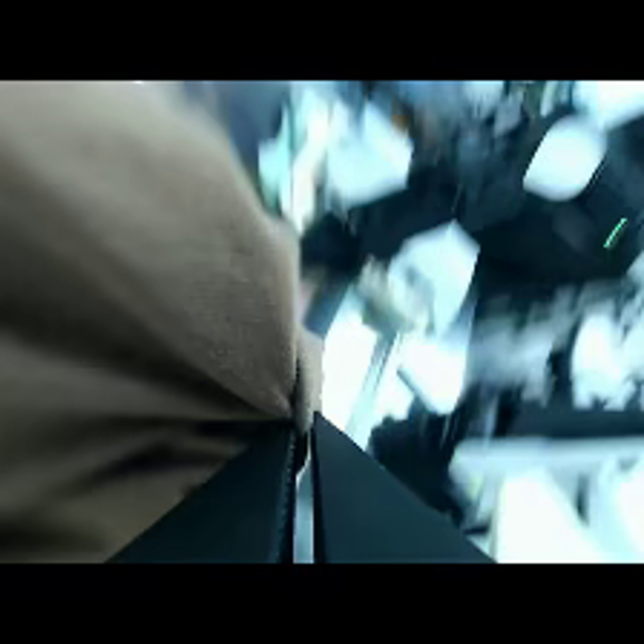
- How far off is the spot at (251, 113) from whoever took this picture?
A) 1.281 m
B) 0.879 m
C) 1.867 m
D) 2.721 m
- B) 0.879 m
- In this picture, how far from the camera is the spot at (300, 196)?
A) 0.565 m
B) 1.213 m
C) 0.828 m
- C) 0.828 m
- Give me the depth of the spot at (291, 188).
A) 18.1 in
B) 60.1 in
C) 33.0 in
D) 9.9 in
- C) 33.0 in
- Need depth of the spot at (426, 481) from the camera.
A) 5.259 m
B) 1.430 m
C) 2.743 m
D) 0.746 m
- D) 0.746 m
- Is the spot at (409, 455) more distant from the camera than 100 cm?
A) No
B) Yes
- A) No
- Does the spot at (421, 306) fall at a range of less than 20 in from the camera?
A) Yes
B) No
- B) No
